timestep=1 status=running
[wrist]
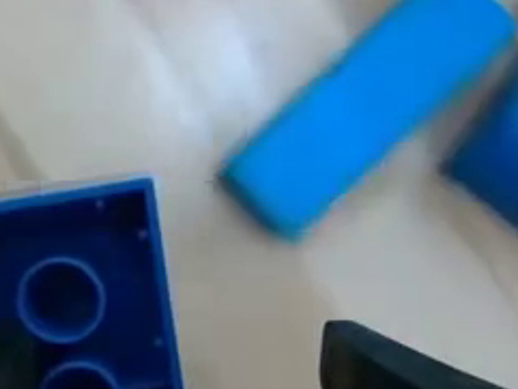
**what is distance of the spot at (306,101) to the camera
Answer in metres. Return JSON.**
{"value_m": 0.174}

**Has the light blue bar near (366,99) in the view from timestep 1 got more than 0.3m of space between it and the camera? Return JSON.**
{"value": false}

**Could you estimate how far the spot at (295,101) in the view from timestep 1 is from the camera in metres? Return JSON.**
{"value_m": 0.175}

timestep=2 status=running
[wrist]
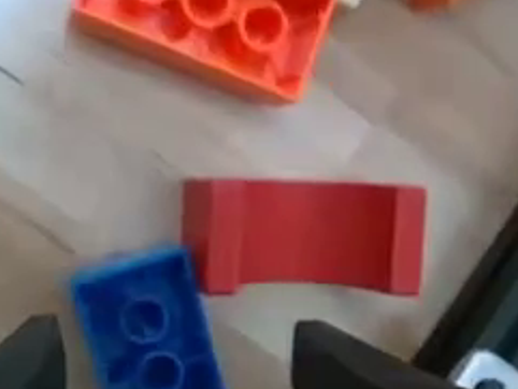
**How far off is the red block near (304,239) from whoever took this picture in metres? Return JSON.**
{"value_m": 0.199}

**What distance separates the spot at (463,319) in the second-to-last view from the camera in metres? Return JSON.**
{"value_m": 0.195}

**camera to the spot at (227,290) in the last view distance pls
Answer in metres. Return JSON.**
{"value_m": 0.181}

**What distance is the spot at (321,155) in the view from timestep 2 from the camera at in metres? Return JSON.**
{"value_m": 0.221}

